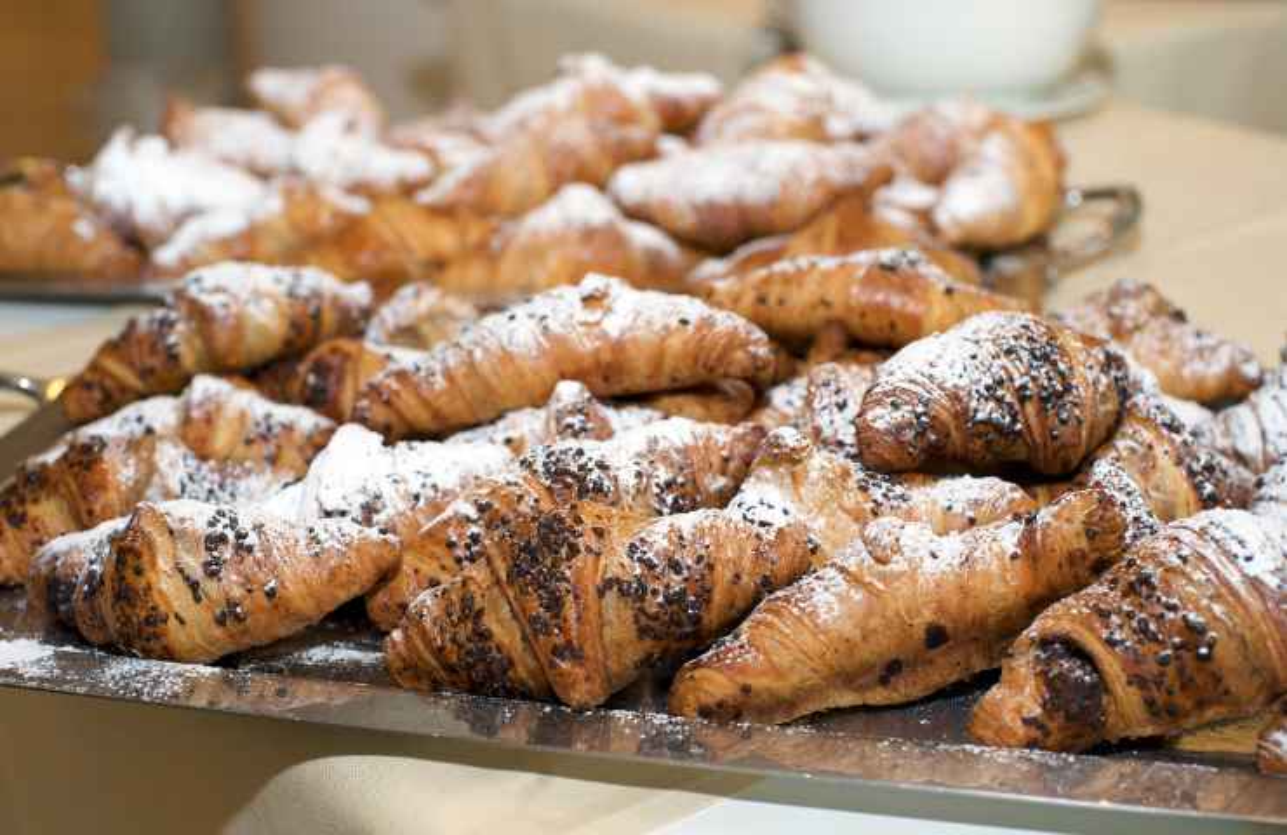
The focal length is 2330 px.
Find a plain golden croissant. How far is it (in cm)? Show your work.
Position in the image: (900, 613)
Endpoints: (670, 707), (1122, 526)
Span in pixels = √((1122 − 670)² + (707 − 526)²) = 487 px
Actual span ≈ 13.0 cm
Depth = focal length × actual span ÷ span in pixels = 2330 × 13.0 ÷ 487 = 62.2 cm
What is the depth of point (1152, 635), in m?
0.603
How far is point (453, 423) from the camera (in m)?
0.726
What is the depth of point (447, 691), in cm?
63.5
